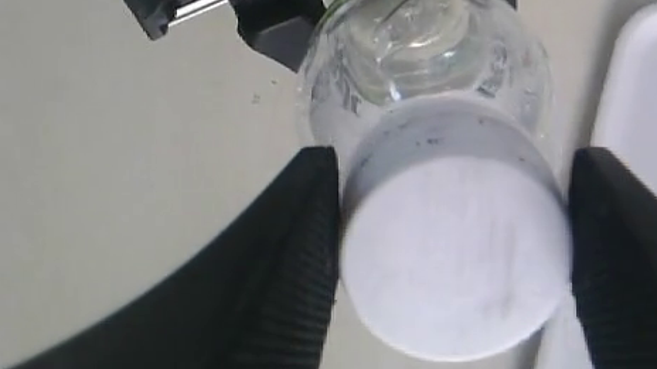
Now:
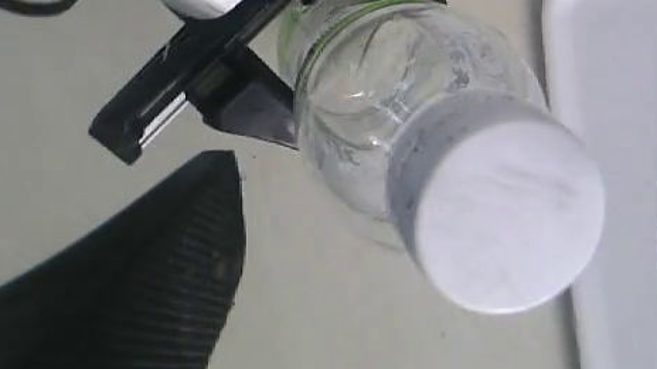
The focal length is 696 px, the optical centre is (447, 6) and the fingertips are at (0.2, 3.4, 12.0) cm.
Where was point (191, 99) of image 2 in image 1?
[232, 0]
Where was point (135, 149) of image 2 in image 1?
[161, 26]
